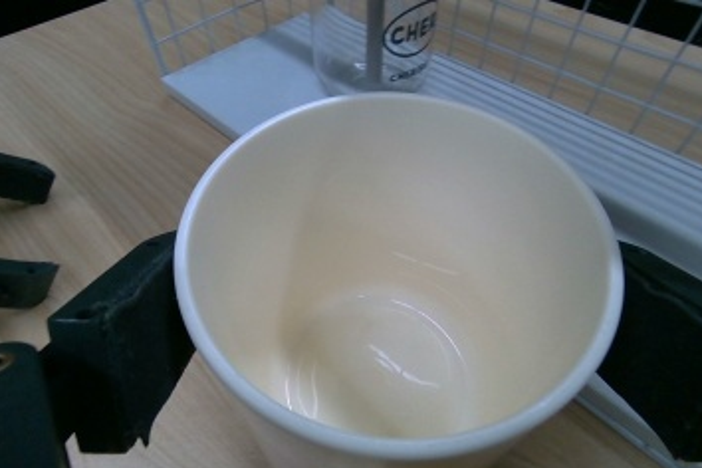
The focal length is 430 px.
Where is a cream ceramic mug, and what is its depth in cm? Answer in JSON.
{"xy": [399, 274], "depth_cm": 15.3}
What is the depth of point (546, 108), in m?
0.257
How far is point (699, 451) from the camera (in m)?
0.067
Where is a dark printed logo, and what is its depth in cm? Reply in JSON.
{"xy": [409, 34], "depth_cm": 22.3}
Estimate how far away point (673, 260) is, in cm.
18.8
